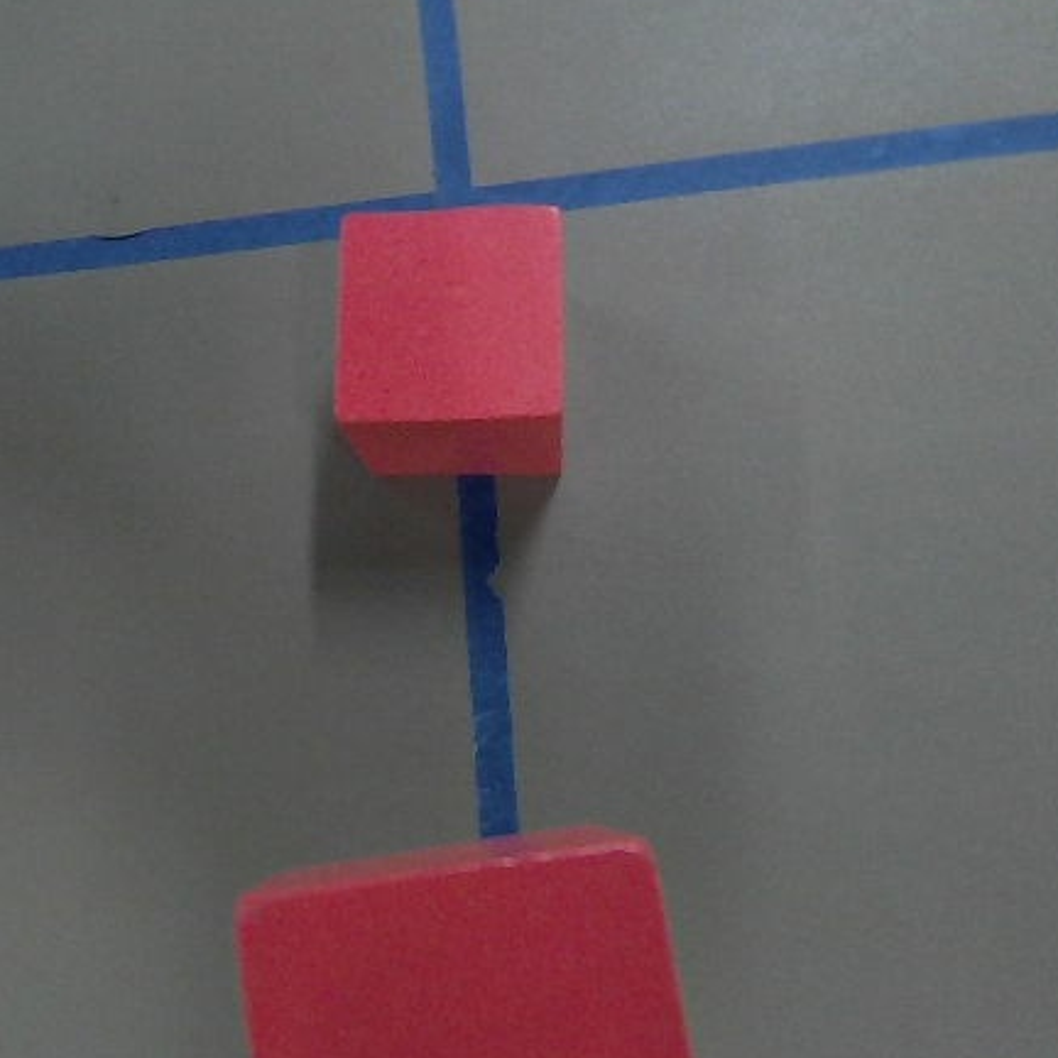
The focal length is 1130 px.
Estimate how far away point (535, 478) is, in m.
0.292
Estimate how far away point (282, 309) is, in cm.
31.1
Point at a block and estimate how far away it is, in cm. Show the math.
Pixel: (451, 292)
Edge pixels: (449, 211), (449, 473)
Span in pixels = 473 − 211 = 262 px
True span ≈ 6.3 cm
Depth = focal length × true span ÷ span in pixels = 1130 × 6.3 ÷ 262 = 27.2 cm
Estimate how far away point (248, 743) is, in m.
0.293
